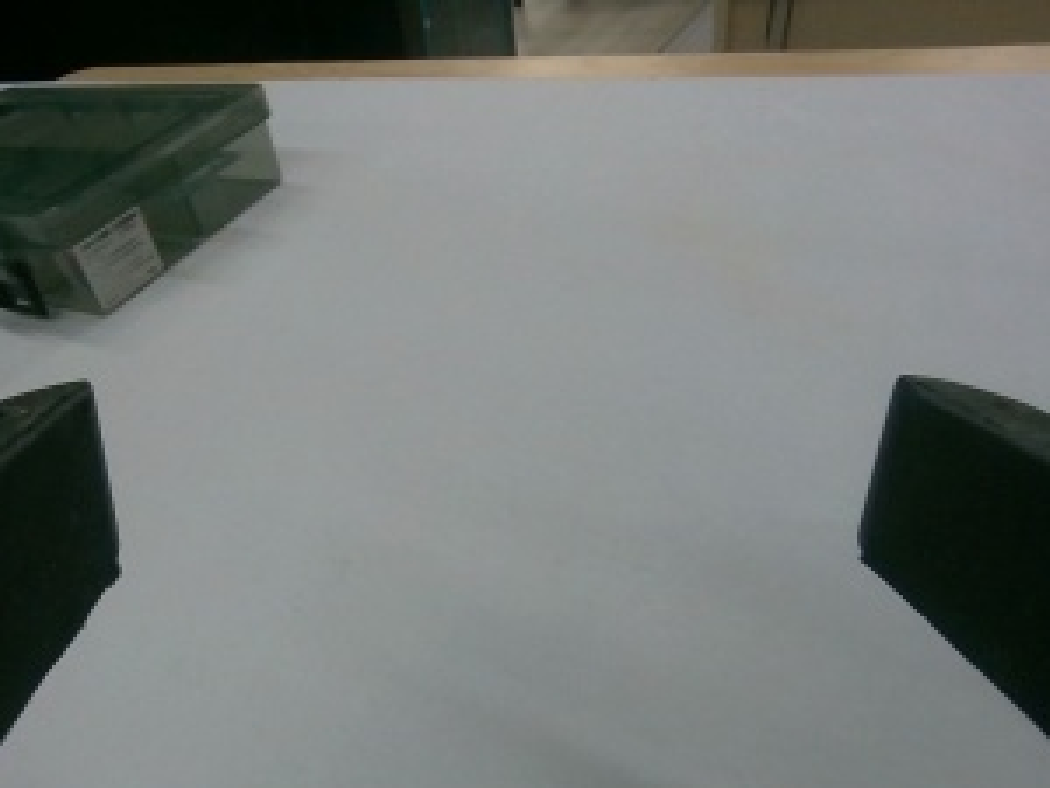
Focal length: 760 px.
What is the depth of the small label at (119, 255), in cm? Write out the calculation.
Physical span: about 2.7 cm
Edge pixels: (101, 228), (140, 286)
Apparent span = sqrt((140 - 101)^2 + (286 - 228)^2) = 70 px
Distance = focal length * physical span / apparent span = 760 * 2.7 / 70 = 29.3 cm
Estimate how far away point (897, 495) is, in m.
0.078
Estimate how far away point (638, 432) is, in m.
0.201
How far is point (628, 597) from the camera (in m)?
0.163
